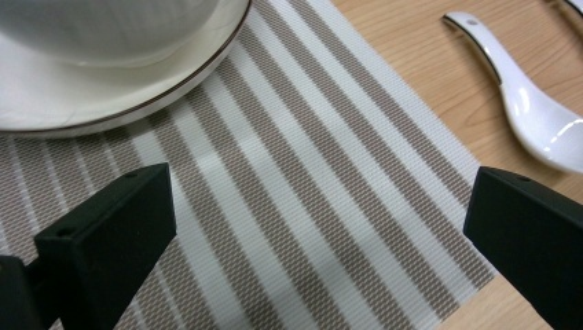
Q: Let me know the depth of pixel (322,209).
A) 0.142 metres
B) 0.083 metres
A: A
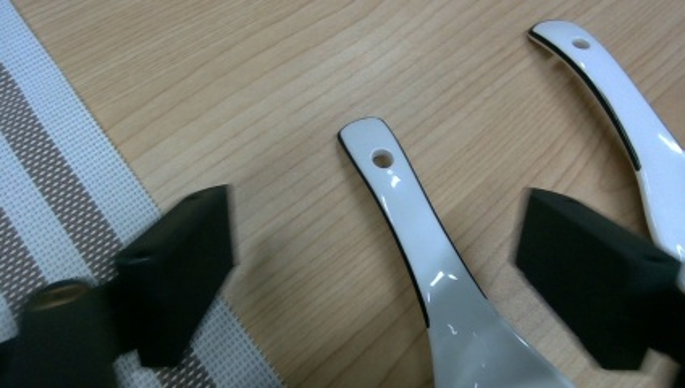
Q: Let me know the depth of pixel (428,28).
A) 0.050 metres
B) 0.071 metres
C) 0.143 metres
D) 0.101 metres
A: C
